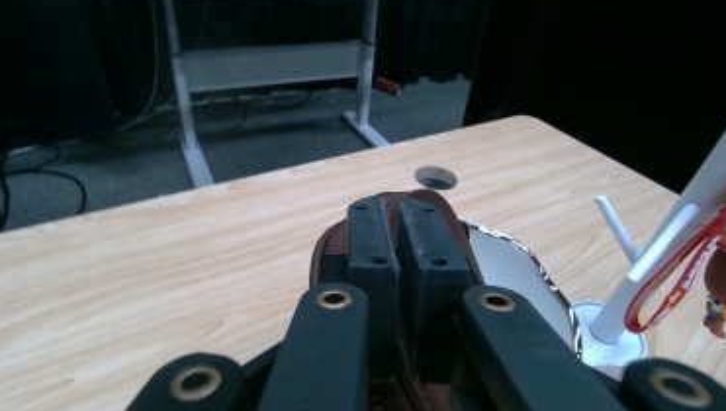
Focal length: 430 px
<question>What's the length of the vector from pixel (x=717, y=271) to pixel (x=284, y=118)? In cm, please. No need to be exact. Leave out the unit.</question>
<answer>195</answer>
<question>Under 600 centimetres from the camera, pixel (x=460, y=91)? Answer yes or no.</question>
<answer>Yes.</answer>
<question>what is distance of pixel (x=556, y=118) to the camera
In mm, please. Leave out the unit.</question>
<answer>1220</answer>
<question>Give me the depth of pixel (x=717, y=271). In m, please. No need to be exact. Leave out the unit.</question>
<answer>0.24</answer>
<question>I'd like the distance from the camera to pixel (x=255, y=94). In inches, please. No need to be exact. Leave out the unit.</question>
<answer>85</answer>
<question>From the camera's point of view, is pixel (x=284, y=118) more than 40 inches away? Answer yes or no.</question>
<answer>Yes.</answer>
